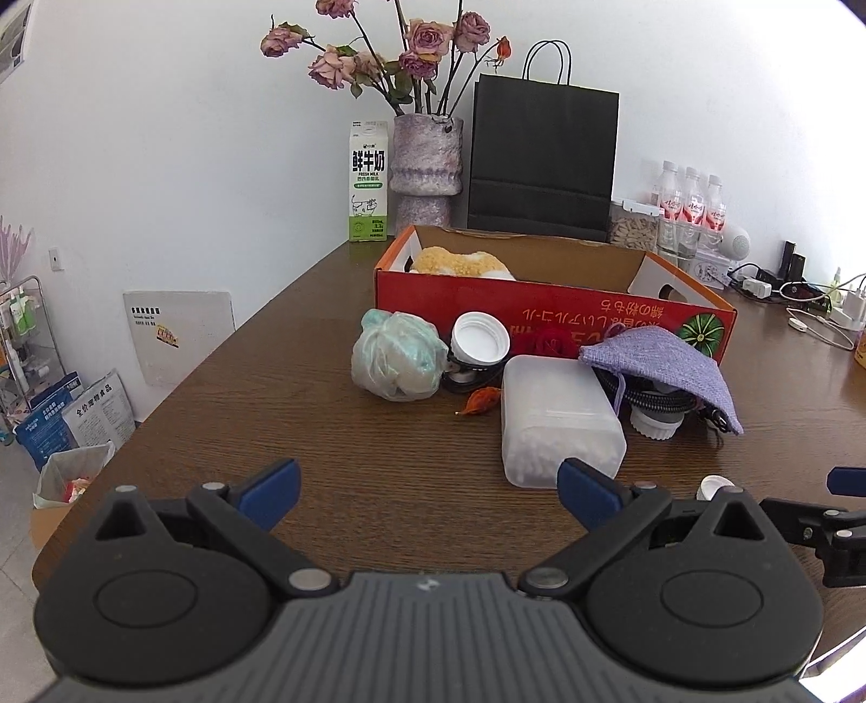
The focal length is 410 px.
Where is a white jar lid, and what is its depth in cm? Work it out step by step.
Location: (480, 338)
Opposite edges: (451, 336), (510, 344)
Size in pixels = √((510 − 451)² + (344 − 336)²) = 60 px
Actual size ≈ 4.3 cm
Depth = focal length × actual size / size in pixels = 410 × 4.3 / 60 = 29.4 cm
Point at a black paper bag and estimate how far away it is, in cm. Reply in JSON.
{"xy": [544, 157], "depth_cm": 62.4}
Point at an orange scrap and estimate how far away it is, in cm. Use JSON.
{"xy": [482, 402], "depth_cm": 27.1}
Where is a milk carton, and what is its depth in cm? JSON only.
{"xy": [369, 181], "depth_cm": 68.9}
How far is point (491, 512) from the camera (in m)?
0.199
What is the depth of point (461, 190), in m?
0.693
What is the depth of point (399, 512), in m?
0.198
